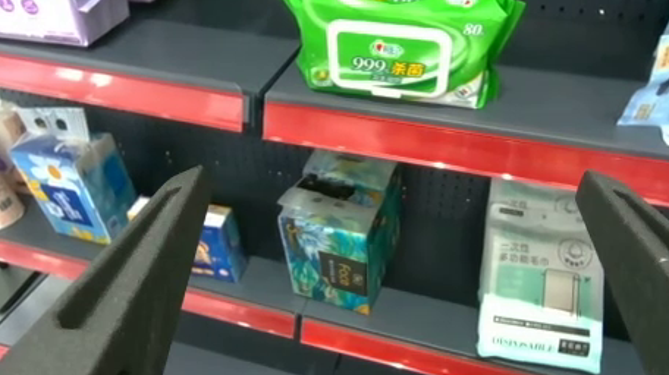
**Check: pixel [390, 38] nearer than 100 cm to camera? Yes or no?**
yes

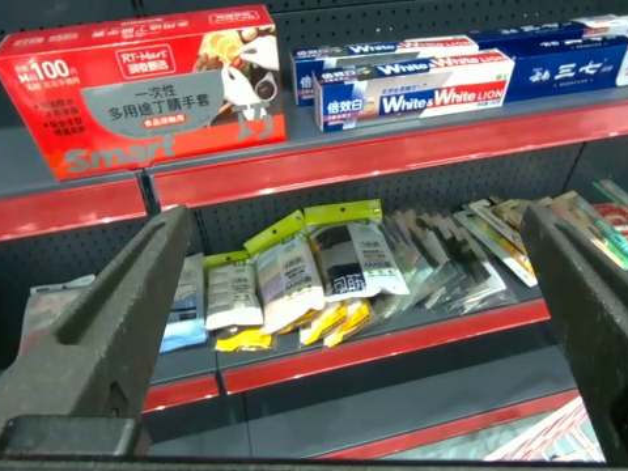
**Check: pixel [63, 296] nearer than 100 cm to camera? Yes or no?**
yes

